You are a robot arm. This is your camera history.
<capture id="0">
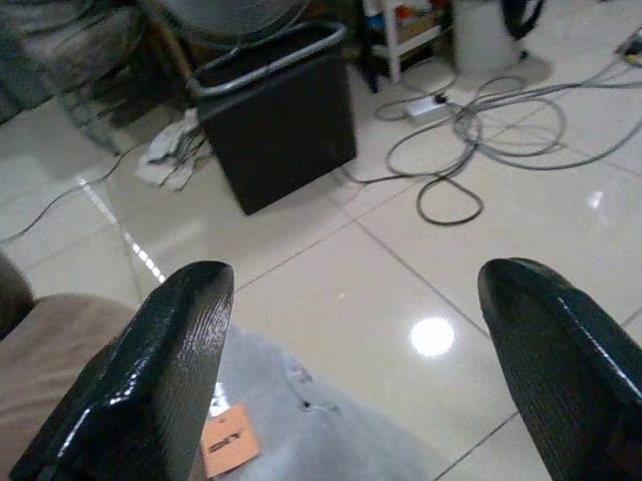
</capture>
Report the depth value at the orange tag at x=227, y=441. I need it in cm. 33.3
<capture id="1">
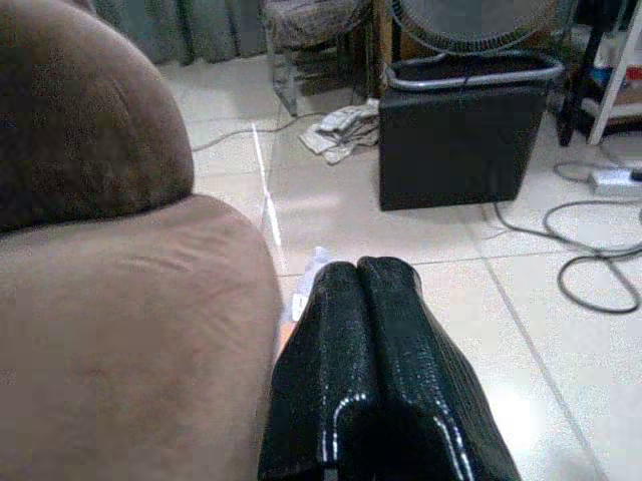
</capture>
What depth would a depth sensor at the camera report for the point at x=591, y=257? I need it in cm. 92.2
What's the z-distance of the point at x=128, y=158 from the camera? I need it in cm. 53.0
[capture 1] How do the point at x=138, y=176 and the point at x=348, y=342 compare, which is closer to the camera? point at x=348, y=342
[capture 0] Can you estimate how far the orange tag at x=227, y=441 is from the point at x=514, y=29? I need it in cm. 133.6
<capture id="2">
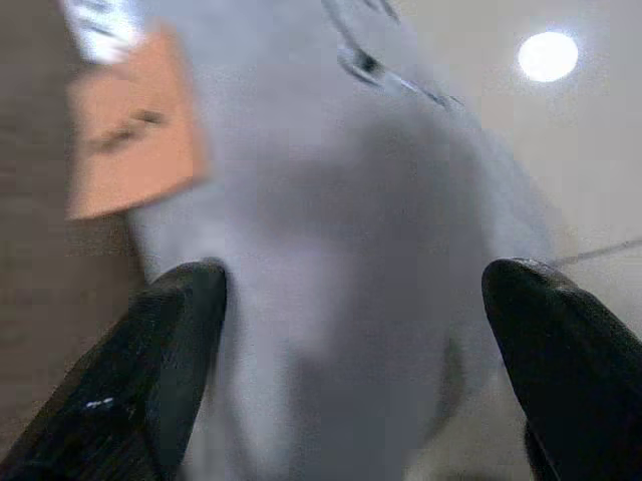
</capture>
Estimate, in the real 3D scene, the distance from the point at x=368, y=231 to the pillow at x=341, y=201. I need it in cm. 1.2
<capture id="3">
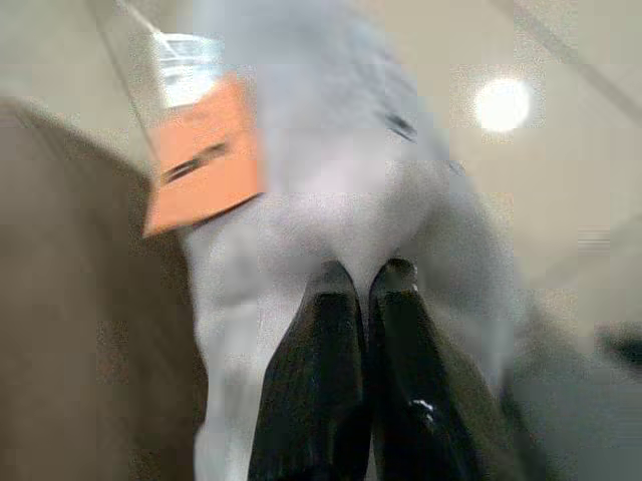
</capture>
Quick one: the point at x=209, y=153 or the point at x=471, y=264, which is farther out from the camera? point at x=209, y=153
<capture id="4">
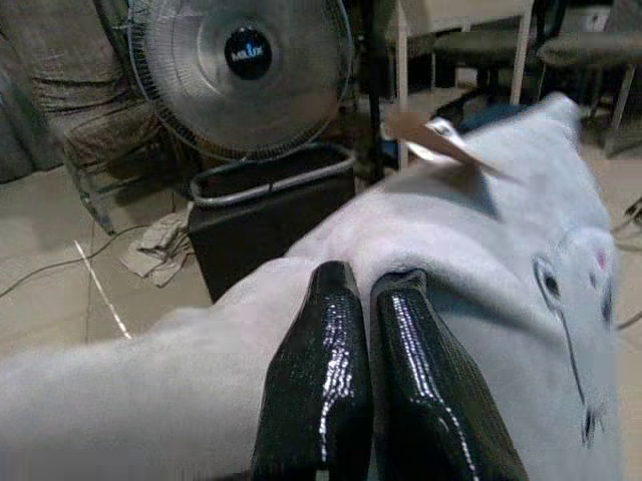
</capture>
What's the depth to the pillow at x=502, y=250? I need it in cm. 12.6
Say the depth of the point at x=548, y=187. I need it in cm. 17.6
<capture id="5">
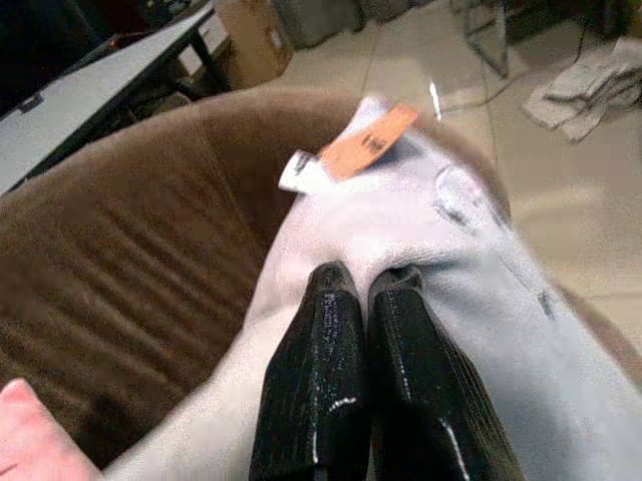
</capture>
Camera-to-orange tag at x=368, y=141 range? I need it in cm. 18.1
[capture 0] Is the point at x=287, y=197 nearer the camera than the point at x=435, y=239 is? Nope
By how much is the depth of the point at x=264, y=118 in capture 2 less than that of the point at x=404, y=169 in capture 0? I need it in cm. 98.8
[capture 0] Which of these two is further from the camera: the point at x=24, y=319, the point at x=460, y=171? point at x=460, y=171
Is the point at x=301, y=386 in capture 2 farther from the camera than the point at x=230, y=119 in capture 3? Nope
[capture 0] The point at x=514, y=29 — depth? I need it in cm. 120.0
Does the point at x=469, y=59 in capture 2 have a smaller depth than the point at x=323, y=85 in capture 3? Nope
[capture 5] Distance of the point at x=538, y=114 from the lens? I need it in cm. 118.0
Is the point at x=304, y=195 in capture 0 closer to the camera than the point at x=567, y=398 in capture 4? Nope
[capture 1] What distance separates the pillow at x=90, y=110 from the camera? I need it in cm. 49.5
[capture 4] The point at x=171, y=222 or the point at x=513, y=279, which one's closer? point at x=513, y=279
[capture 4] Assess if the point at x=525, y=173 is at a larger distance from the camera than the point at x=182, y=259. Nope
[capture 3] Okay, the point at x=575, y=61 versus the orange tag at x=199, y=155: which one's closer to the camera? orange tag at x=199, y=155
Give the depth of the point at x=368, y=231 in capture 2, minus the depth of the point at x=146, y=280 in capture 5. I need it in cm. -37.0
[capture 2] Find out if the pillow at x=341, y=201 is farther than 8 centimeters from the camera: Yep
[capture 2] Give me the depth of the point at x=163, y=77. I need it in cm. 12.0
